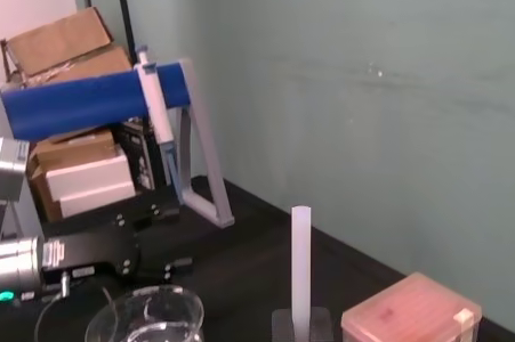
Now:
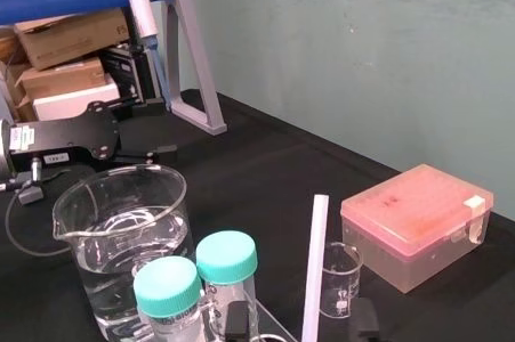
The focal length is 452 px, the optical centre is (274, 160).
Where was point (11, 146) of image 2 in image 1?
[44, 262]
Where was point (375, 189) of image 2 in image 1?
[372, 300]
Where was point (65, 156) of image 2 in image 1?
[91, 270]
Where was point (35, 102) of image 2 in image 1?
[48, 174]
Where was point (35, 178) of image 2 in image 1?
[65, 293]
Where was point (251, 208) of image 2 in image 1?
[258, 309]
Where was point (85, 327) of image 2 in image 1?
out of view
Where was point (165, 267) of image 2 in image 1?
out of view
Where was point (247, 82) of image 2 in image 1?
[252, 160]
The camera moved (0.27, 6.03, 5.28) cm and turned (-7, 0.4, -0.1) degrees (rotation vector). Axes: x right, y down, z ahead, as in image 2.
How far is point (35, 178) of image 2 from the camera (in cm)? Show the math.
Same point in image 1: (65, 293)
Lens distortion: small
Corrected for the turn = (65, 293) rotated by (7, -0.4, 0.1) degrees = (67, 235)
Disparity in y = 235 - 178 = 57 px
Pixels from centre = 235 - 160 = 75 px
Depth = (focal length * move down - pixels from centre * move ahead) / disparity = (452 * 6.03 - 75 * 5.28) / 57 = (2725.56 - 396) / 57 = 2329.56 / 57 = 40.9 cm
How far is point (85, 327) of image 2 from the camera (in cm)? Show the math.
Same point in image 1: out of view, so can't triangulate
Depth ~ 37.0 cm
